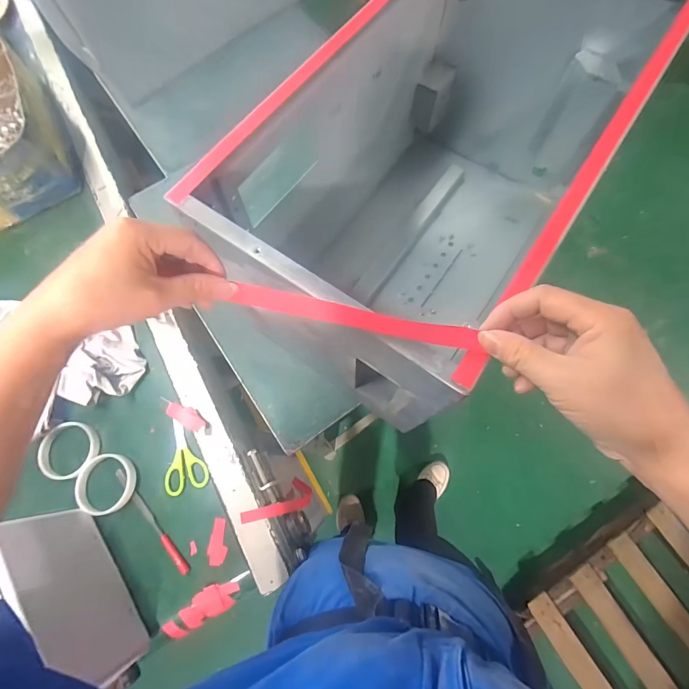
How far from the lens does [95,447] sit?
0.545 m

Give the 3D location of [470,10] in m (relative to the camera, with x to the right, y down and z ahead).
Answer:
(0.184, -0.488, 0.517)

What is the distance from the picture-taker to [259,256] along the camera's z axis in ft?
0.955

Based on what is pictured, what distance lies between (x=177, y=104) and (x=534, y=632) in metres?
1.646

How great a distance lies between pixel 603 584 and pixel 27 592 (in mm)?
1326

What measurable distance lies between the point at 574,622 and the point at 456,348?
133.0cm

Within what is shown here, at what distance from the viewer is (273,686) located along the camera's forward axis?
0.199m

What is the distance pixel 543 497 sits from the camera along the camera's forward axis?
3.731ft

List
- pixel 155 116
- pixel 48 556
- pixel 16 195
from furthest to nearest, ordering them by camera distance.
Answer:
pixel 155 116 → pixel 16 195 → pixel 48 556

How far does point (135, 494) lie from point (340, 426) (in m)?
0.799

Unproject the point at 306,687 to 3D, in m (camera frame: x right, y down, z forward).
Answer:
(-0.021, 0.187, 0.193)

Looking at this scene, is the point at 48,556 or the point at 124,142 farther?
the point at 124,142

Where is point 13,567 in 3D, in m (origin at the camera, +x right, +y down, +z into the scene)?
(-0.354, 0.239, 0.378)

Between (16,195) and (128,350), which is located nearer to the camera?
(128,350)

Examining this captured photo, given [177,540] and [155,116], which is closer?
[177,540]

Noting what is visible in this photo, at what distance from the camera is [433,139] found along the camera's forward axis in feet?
2.298

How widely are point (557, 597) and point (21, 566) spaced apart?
50.55 inches

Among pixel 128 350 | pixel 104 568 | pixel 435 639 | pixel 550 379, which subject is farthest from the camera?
pixel 128 350

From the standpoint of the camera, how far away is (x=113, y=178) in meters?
0.714

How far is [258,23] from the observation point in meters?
0.819

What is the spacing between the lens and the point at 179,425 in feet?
1.814

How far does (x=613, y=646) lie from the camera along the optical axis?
1012mm

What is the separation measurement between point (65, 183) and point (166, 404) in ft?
1.638
